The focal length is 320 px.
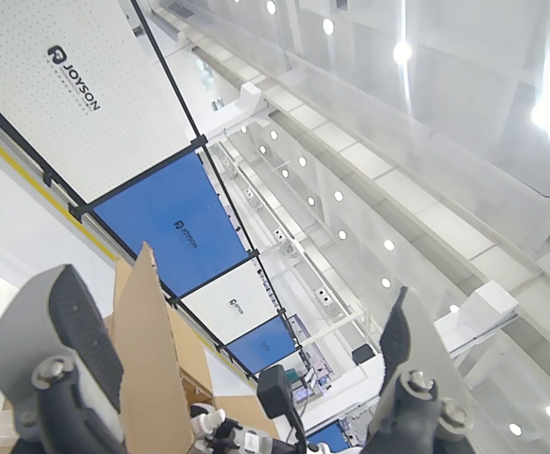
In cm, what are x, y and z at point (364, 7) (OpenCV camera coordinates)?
(138.9, -342.3, 550.5)

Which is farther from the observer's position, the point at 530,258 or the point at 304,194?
the point at 304,194

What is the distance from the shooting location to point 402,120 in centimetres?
611.8

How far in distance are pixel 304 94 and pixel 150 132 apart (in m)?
6.299

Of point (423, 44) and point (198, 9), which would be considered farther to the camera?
point (198, 9)

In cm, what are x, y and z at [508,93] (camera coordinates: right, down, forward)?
(302.4, -172.8, 451.1)

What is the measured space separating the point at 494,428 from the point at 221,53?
1067.9cm

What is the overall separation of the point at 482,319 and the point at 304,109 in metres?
5.668

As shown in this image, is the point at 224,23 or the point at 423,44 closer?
the point at 423,44

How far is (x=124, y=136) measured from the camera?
2.268 meters

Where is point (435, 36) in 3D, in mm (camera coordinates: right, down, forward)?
(2215, -2642, 4901)

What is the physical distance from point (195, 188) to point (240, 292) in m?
1.503

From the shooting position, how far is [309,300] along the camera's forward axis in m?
7.351

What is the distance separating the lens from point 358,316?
23.287 feet

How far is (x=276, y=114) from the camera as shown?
8620mm

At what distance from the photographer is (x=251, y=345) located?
14.689 ft

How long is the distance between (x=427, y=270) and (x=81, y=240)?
606.1 centimetres

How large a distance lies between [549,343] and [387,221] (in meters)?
3.313

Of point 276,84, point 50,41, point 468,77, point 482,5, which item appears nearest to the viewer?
point 50,41

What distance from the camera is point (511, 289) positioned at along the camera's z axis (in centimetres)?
512.8

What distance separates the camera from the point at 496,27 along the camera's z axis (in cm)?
419.2

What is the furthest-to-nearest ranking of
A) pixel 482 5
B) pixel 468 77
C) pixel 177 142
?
pixel 468 77 → pixel 482 5 → pixel 177 142

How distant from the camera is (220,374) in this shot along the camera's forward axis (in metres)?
3.698
